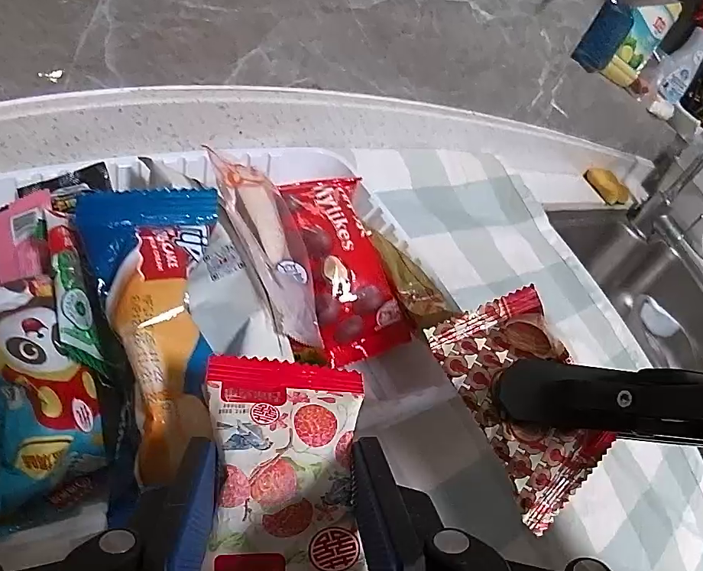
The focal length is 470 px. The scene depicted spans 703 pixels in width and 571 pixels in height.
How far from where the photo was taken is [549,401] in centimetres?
15.2

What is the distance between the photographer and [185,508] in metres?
0.080

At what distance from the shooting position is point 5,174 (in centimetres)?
23.2

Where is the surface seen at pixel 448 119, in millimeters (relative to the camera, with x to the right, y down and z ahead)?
(112, -185, 496)

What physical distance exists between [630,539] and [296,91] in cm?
47.0

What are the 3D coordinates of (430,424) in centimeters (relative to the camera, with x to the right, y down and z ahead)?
(5.2, 8.8, 29.1)

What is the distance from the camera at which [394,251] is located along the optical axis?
0.987 feet

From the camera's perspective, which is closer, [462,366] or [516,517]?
[462,366]

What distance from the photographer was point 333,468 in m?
0.116

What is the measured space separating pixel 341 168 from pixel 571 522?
33.1cm

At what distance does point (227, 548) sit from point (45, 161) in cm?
28.8

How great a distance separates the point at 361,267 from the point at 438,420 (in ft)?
0.370

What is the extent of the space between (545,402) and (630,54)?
2.631 feet

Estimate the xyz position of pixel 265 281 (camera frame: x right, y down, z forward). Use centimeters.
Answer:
(-4.1, -0.2, 22.5)

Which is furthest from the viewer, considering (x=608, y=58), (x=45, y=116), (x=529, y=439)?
(x=608, y=58)

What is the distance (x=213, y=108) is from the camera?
1.065ft

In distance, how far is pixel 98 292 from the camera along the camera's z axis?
0.181 m

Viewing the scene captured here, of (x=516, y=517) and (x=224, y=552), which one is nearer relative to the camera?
(x=224, y=552)

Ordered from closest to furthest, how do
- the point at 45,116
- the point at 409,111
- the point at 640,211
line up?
the point at 45,116 < the point at 409,111 < the point at 640,211

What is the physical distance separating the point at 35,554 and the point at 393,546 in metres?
0.175

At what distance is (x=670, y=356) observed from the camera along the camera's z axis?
1.115 meters

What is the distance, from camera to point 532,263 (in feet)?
1.606

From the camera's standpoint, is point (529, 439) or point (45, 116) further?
point (45, 116)
